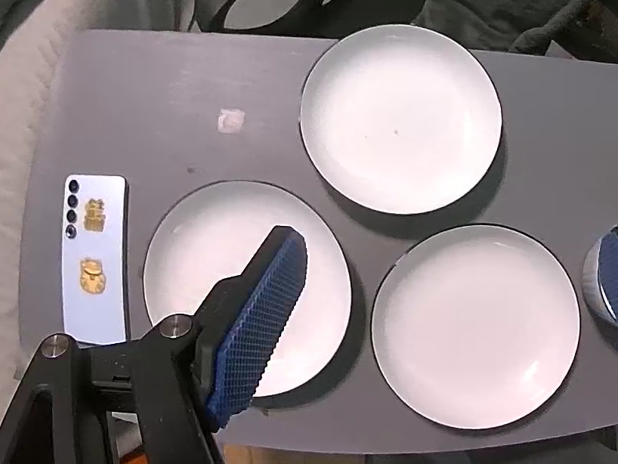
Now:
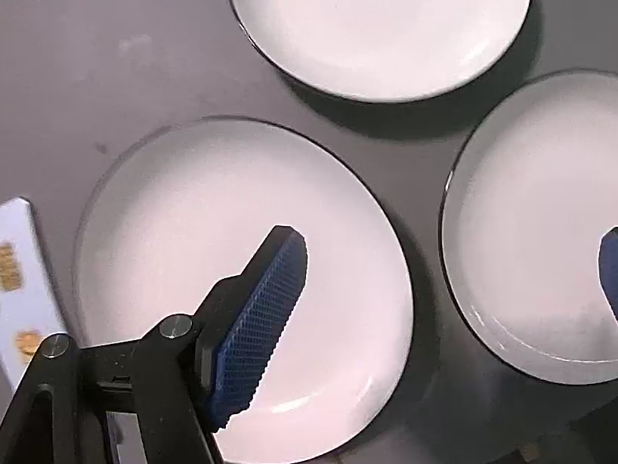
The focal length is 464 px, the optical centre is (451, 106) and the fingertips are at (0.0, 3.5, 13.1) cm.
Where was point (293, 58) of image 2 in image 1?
[326, 161]
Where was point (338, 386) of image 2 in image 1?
[285, 364]
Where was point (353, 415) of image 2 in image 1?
[288, 384]
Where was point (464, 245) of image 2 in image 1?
[389, 318]
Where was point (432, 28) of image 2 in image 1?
[420, 169]
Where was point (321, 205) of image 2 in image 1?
[318, 257]
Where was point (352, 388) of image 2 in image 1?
[289, 366]
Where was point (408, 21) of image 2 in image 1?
[407, 160]
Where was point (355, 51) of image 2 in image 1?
[368, 167]
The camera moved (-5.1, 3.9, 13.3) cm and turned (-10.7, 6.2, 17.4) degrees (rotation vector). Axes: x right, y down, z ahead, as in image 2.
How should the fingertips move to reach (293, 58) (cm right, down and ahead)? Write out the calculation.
In image 1: (326, 161)
Lens distortion: too large to triangulate
Depth ≈ 23.6 cm
Right of the camera ≈ -8.4 cm
Down from the camera ≈ -2.6 cm
Offset = (right, down, depth) - fingertips = (-8.4, -2.6, 23.6) - (0.0, 3.5, 13.1) = (-8.4, -6.1, 10.5) cm
Would closing now pinch that exact spot? no
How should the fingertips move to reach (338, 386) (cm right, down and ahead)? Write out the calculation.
In image 1: (285, 364)
Lens distortion: too large to triangulate
Depth ≈ 19.9 cm
Right of the camera ≈ -5.7 cm
Down from the camera ≈ 14.2 cm
Offset = (right, down, depth) - fingertips = (-5.7, 14.2, 19.9) - (0.0, 3.5, 13.1) = (-5.7, 10.7, 6.8) cm
Would closing now pinch that exact spot? no
